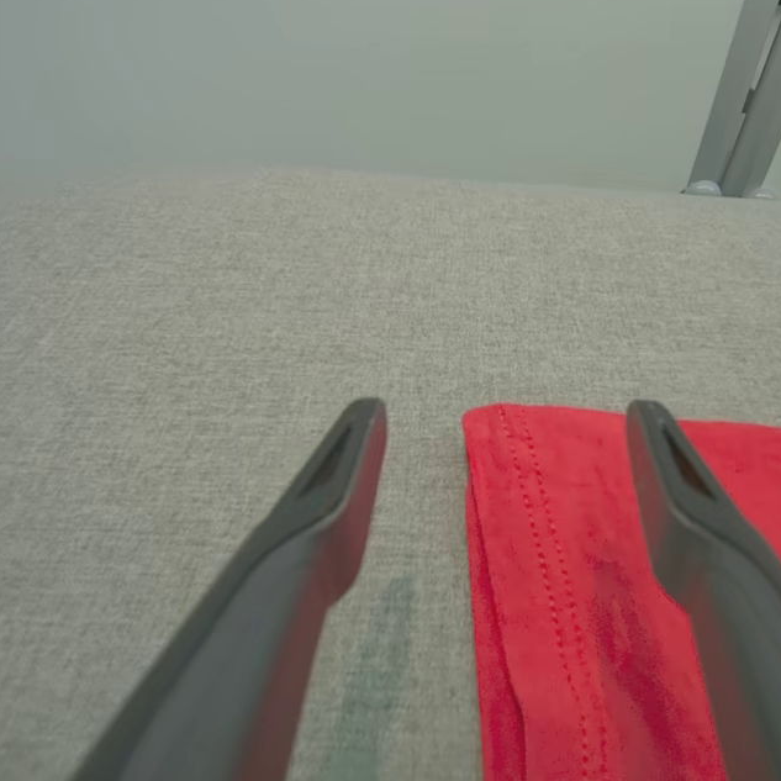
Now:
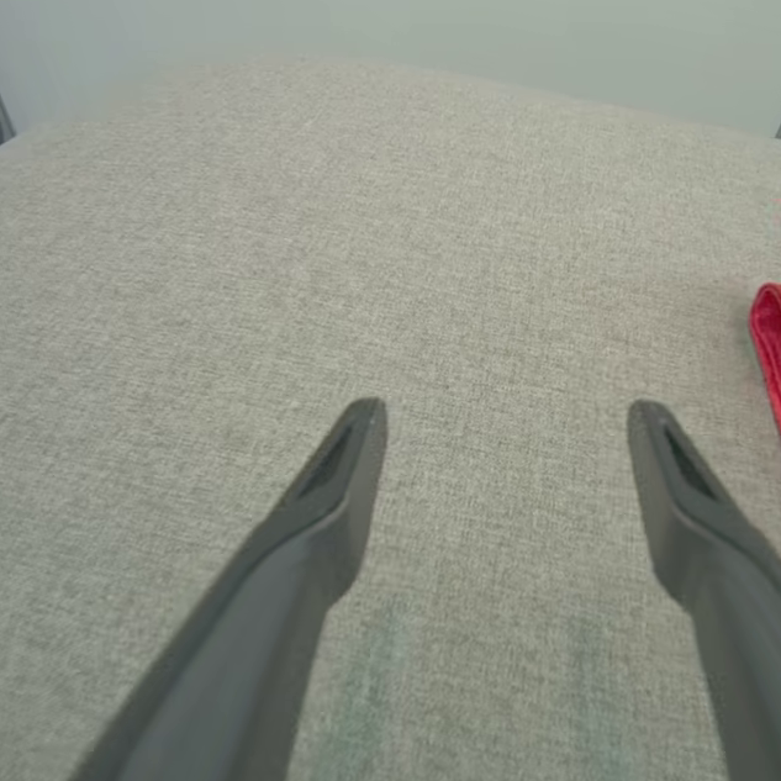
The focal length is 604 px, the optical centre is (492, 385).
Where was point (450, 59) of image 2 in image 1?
[308, 116]
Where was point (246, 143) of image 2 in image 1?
out of view
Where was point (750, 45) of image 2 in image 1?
[656, 57]
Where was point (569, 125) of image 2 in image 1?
[449, 254]
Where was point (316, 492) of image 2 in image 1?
on the gripper
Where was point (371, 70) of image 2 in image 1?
[167, 199]
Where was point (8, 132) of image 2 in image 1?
out of view
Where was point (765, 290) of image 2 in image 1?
out of view
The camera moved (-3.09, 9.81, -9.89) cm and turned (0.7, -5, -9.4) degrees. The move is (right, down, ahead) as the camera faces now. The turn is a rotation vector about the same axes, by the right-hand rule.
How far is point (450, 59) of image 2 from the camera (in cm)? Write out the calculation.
Match in image 1: (308, 116)
Lens distortion: small
Without the rotation = (308, 116) rotated by (-0.7, 5, 9.4) degrees = (409, 108)
Disparity in y = 108 - 59 = 49 px
Pixels from centre = 108 - 385 = -277 px
Depth = (focal length * move down - pixels from centre * move ahead) / disparity = (604 * 9.81 - (-277) * (-9.89)) / 49 = (5925.24 - 2739.53) / 49 = 3185.71 / 49 = 65.0 cm
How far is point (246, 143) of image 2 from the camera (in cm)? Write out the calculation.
Match in image 1: out of view, so can't triangulate
Depth by eye: about 28.5 cm
